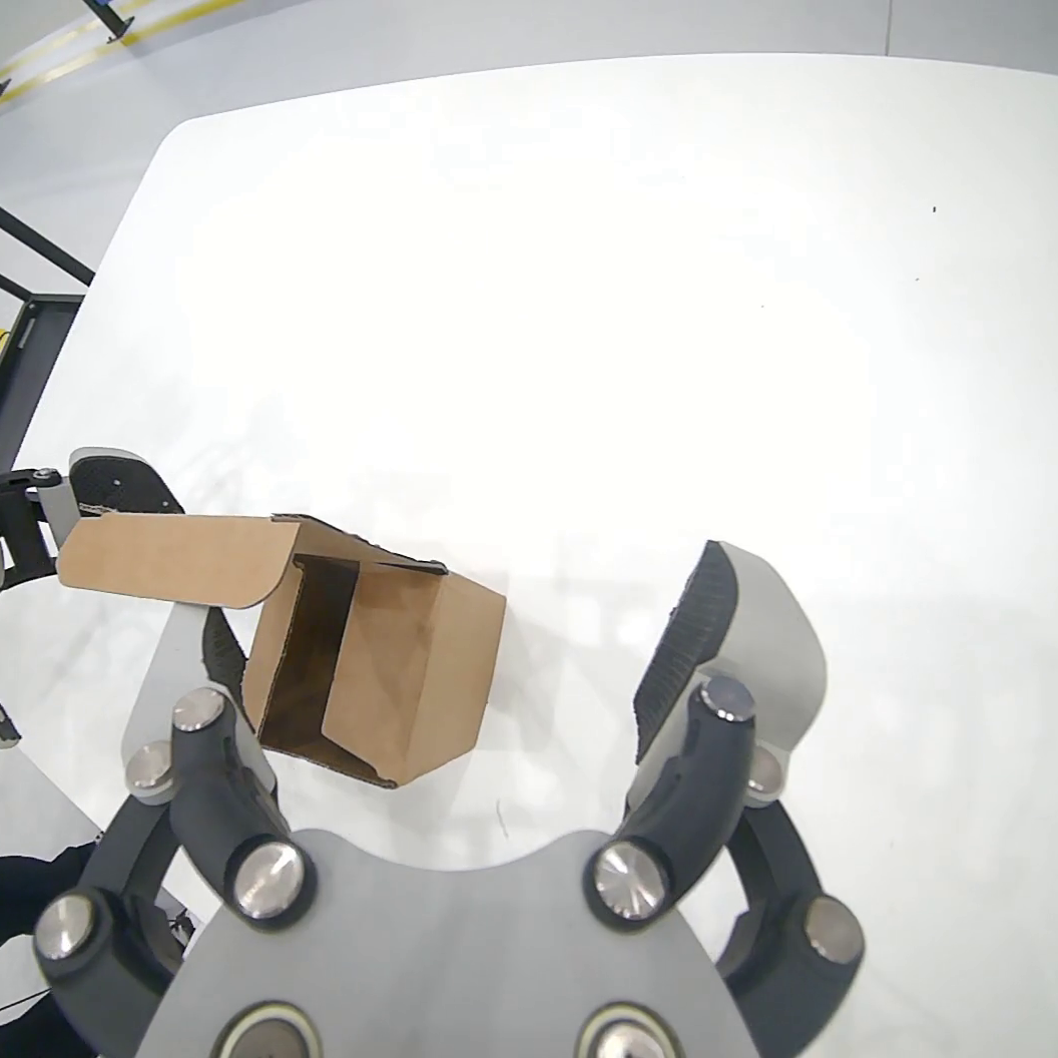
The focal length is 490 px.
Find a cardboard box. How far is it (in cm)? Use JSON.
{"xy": [372, 655], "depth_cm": 18.5}
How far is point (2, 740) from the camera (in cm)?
12.6
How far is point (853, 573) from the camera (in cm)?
20.3
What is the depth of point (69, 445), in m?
0.402
